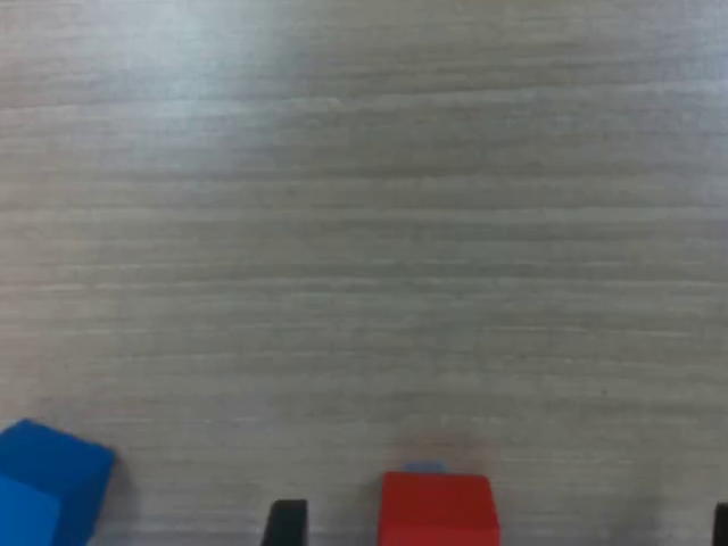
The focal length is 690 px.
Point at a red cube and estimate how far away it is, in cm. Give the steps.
Location: (439, 510)
Opposite edges: (380, 508), (495, 508)
Size in pixels = 495 - 380 = 115 px
Actual size: about 2.5 cm
Depth = focal length * actual size / size in pixels = 690 * 2.5 / 115 = 15.0 cm
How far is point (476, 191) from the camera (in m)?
0.16
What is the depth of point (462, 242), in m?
0.16
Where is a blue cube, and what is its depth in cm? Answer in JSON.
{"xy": [47, 482], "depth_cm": 15.3}
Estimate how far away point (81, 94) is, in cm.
16.3
